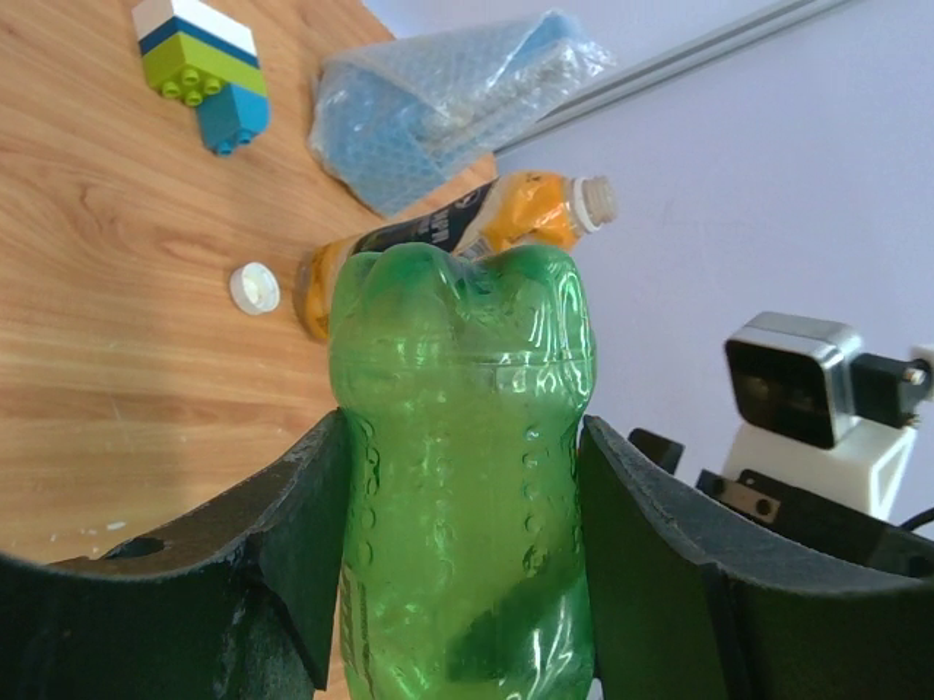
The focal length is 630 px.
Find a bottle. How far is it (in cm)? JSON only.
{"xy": [461, 334], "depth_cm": 12.2}
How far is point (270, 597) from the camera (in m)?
0.077
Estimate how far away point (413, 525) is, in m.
0.121
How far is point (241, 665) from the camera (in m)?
0.068
